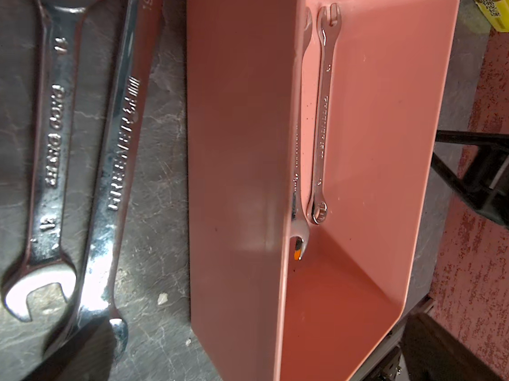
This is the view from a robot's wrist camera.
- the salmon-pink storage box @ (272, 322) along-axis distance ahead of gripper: 2 cm
